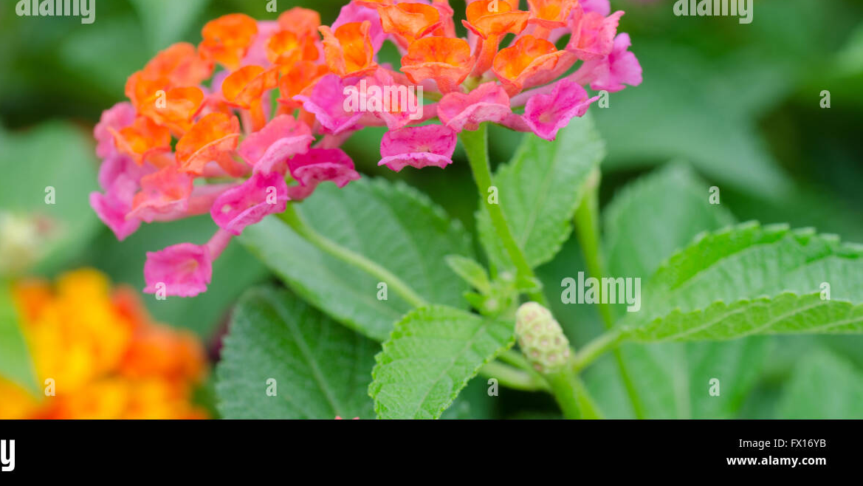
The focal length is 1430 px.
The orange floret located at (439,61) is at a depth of 5 in.
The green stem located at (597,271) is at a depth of 6 in.
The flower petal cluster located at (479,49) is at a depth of 5 in.
